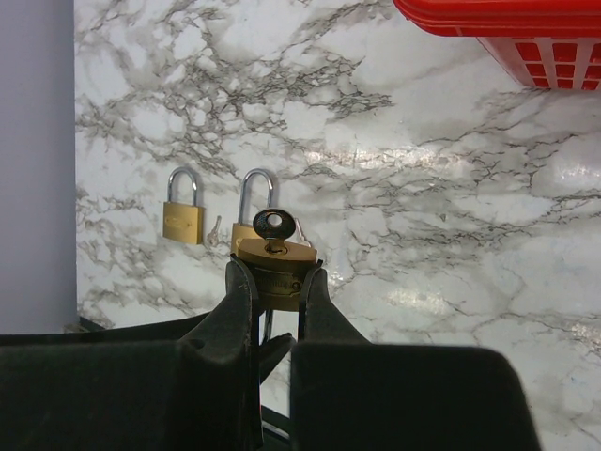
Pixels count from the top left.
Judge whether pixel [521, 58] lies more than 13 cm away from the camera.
Yes.
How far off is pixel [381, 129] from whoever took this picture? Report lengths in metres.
The camera is 0.362 m from pixel [381, 129].
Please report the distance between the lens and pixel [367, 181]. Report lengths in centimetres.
Its depth is about 37.5 cm.
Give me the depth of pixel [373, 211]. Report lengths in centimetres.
Roughly 37.5 cm.
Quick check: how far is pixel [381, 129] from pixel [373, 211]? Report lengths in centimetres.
It's about 8.2 cm.
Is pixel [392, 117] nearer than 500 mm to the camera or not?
Yes.
